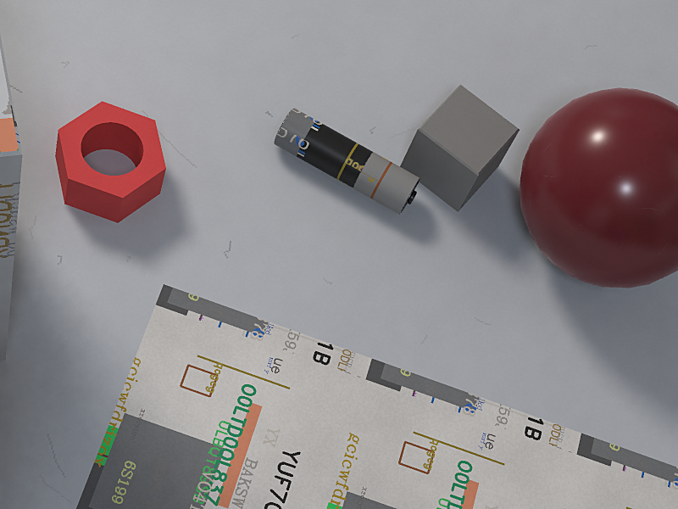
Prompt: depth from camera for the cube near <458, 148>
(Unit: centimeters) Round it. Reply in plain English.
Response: From the viewpoint of this photo, the cube near <458, 148> is 54 cm away.

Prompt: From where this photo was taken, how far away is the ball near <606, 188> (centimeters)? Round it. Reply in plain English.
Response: From the lens, the ball near <606, 188> is about 51 cm away.

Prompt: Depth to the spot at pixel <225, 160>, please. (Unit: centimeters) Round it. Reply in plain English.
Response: The spot at pixel <225, 160> appears at a camera distance of 55 cm.

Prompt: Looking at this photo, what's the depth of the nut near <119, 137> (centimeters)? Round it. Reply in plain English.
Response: The nut near <119, 137> appears at a camera distance of 54 cm.

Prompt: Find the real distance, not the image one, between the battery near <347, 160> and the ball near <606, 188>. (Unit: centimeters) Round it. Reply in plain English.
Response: Going straight from the battery near <347, 160> to the ball near <606, 188> covers 9 cm.

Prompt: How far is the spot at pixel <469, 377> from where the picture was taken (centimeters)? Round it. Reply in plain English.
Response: The spot at pixel <469, 377> lies at roughly 53 cm from the camera.

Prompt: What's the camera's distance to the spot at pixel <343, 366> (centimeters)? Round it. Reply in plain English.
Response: Along the camera's viewing axis, the spot at pixel <343, 366> is 52 cm out.

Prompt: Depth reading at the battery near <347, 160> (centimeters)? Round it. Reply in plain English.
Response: The battery near <347, 160> appears at a camera distance of 55 cm.

